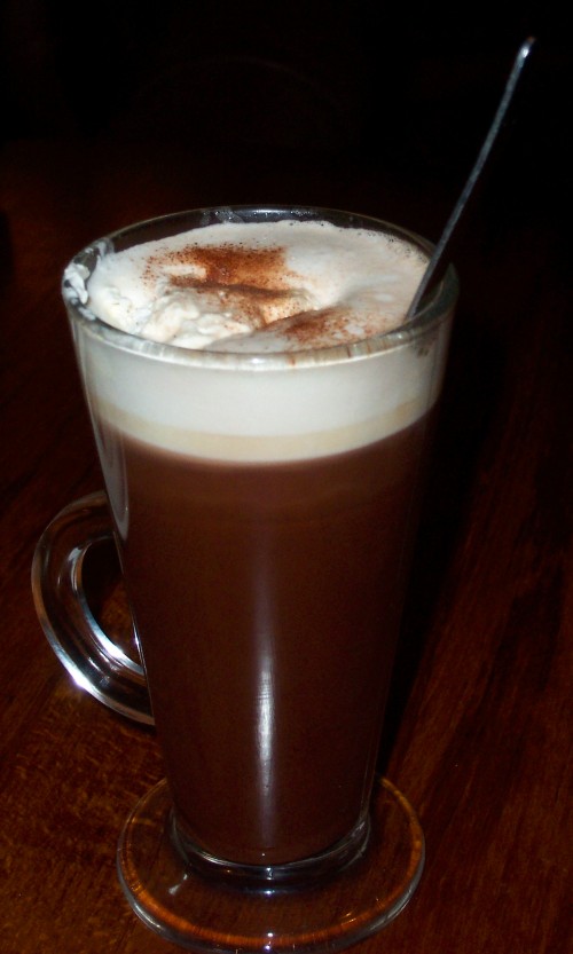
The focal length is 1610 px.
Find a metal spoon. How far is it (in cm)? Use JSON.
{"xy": [472, 179], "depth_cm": 30.9}
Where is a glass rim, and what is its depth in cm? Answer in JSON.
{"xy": [257, 359], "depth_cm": 30.6}
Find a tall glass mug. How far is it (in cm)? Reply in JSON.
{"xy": [251, 608], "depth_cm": 34.2}
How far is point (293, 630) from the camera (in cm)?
34.8
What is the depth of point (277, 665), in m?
0.355
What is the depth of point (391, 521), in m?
0.345
